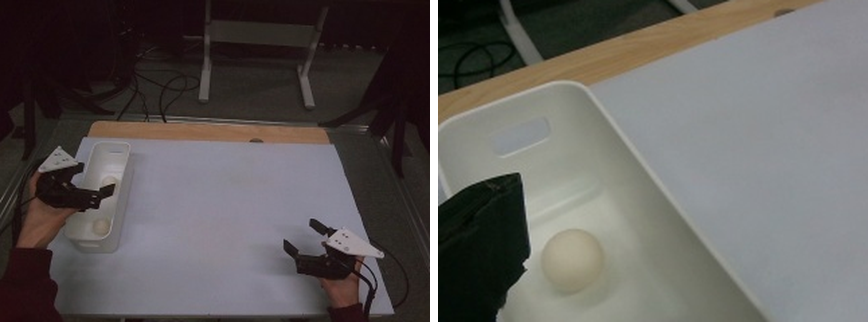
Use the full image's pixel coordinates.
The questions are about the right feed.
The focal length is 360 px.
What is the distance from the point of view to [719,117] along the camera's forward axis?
0.359 meters

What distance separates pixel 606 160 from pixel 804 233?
6.36 inches

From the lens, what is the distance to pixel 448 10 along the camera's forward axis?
5.054 ft

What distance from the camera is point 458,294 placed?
2.53 inches

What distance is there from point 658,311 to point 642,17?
5.484 ft

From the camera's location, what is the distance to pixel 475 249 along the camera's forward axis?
0.069 metres

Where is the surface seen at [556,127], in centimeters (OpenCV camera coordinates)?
(-6.9, -2.4, 26.5)

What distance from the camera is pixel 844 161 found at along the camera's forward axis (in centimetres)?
31.8

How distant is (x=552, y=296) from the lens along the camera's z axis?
0.806ft

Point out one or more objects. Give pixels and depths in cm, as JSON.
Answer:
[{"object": "white bin", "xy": [651, 171], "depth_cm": 19.4}]

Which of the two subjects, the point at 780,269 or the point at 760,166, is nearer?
the point at 780,269

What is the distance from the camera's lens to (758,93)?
381 millimetres

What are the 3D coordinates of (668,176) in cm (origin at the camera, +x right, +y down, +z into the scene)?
(1.3, 1.4, 31.2)

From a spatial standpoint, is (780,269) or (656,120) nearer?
(780,269)

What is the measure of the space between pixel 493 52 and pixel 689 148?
148.1cm

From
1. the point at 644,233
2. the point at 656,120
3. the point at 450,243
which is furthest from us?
the point at 656,120

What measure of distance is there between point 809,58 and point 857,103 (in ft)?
0.278

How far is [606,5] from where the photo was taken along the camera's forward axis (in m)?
1.789
